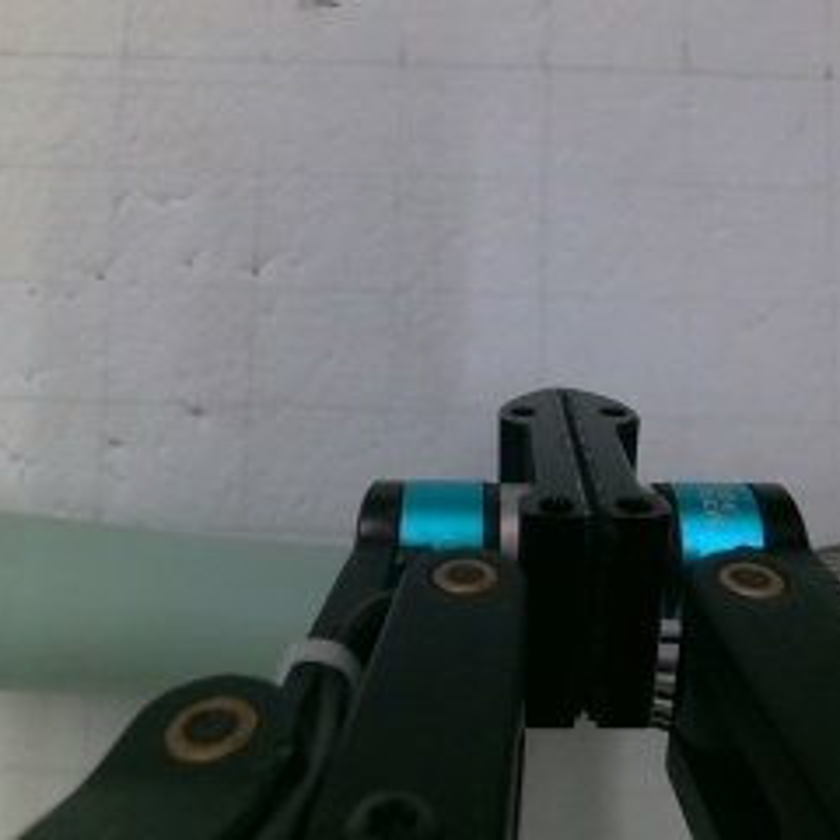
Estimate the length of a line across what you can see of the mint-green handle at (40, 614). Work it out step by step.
Real size ≈ 2.6 cm
Edge pixels: (37, 687), (46, 519)
Size in the image = √((46 - 37)² + (687 - 519)²) = 168 px
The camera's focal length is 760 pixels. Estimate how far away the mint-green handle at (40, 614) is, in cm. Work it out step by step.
Distance from the camera = focal length · real size / size in the image = 760 · 2.6 / 168 = 11.8 cm
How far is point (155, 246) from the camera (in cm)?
12.6
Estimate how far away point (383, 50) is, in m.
0.128
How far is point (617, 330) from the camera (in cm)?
12.5
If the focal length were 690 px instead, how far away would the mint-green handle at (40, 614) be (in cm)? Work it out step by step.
Distance from the camera = focal length · real size / size in the image = 690 · 2.6 / 168 = 10.7 cm
